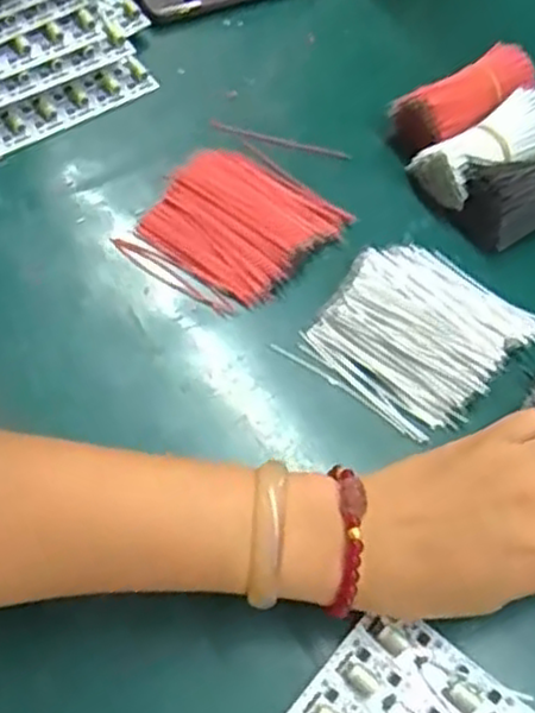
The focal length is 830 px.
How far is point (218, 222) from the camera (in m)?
0.46
